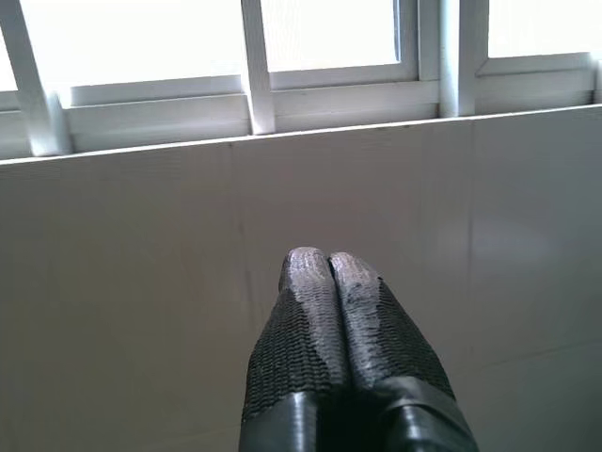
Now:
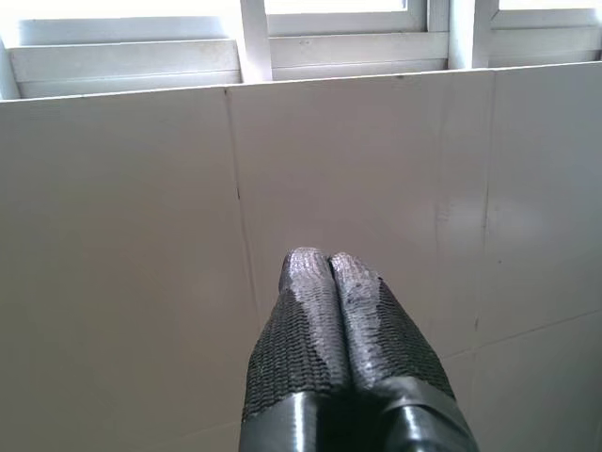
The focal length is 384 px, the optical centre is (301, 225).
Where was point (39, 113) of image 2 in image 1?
[84, 165]
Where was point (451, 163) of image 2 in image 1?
[433, 200]
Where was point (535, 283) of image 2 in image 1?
[525, 311]
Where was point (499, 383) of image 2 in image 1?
[493, 406]
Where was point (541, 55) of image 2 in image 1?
[532, 96]
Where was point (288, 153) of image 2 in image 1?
[284, 193]
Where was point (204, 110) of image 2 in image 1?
[213, 160]
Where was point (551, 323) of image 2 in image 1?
[545, 350]
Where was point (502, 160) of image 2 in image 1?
[484, 197]
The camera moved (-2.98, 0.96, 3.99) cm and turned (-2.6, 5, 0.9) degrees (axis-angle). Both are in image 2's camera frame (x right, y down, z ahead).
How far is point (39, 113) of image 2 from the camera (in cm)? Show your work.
Match in image 1: (84, 165)
Lens distortion: small
With the camera's turn undone = (84, 165) rotated by (2.6, -5, -0.9) degrees = (34, 147)
Shift in y = 147 − 113 = 34 px
Pixels from centre = 147 − 225 = -78 px
Depth = (focal length × move down − pixels from centre × move ahead) / shift = (384 × 0.96 − (-78) × 3.99) / 34 = (368.64 − (-311.22)) / 34 = 679.86 / 34 = 20.0 cm
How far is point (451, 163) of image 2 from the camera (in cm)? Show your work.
Match in image 1: (433, 200)
Lens distortion: small
With the camera's turn undone = (433, 200) rotated by (2.6, -5, -0.9) degrees = (396, 182)
Shift in x = 396 − 451 = -55 px
Pixels from centre = 396 − 301 = 95 px
Depth = (focal length × move right − pixels from centre × move ahead) / shift = (384 × (-2.98) − 95 × 3.99) / (-55) = (-1144.32 − 379.05) / (-55) = -1523.37 / (-55) = 27.7 cm
